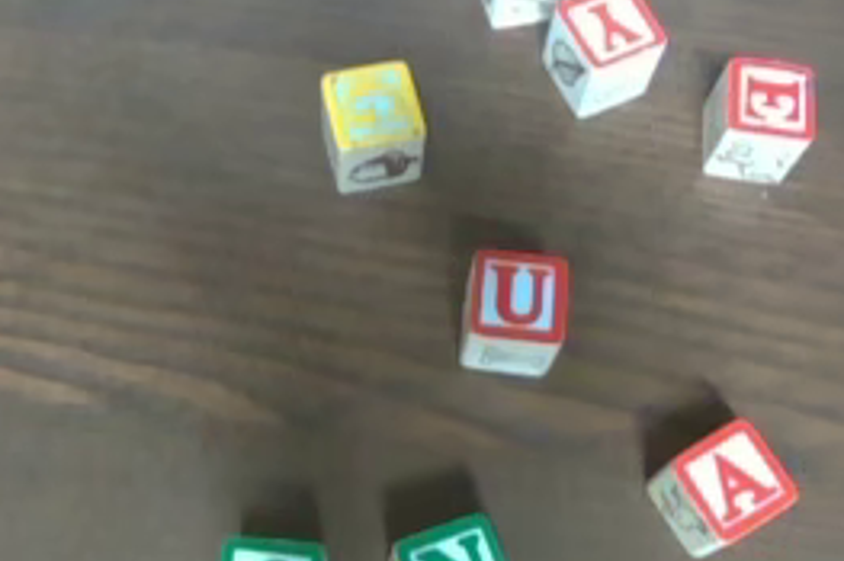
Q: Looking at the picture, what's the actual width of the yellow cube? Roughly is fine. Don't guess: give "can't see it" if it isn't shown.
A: Around 3 cm.
